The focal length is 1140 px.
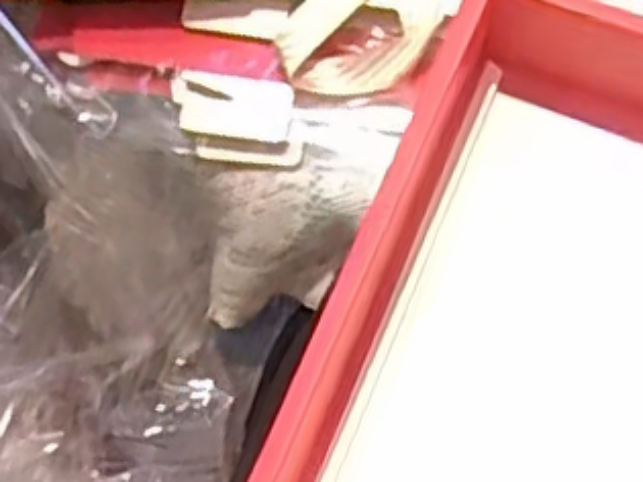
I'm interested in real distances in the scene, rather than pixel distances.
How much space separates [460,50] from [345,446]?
0.170 meters

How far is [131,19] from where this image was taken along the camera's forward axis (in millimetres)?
547

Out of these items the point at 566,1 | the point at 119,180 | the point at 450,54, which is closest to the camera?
the point at 450,54

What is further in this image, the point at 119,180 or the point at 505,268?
the point at 119,180

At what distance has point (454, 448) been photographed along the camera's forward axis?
1.595ft

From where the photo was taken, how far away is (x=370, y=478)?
0.473 m

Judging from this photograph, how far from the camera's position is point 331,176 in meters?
0.525

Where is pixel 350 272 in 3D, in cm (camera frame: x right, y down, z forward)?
(1.1, 1.2, 43.4)

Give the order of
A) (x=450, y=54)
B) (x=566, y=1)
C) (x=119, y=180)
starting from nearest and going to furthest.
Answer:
(x=450, y=54) < (x=566, y=1) < (x=119, y=180)

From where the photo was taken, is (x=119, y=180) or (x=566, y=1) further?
(x=119, y=180)

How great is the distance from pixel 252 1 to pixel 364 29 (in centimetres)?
5.5

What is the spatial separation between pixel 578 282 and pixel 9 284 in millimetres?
261

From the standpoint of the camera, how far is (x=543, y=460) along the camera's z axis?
0.495m

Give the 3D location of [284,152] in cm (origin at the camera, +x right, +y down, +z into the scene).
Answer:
(-1.7, -4.1, 52.9)

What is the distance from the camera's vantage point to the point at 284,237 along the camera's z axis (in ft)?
1.769

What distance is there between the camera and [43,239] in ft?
1.750

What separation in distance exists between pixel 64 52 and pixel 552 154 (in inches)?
9.19

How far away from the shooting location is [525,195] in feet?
1.695

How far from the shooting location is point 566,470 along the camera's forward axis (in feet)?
1.620

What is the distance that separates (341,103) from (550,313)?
0.135 metres

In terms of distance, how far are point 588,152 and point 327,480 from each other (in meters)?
0.196

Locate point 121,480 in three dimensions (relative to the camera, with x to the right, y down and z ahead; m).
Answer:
(-0.092, 0.111, 0.523)
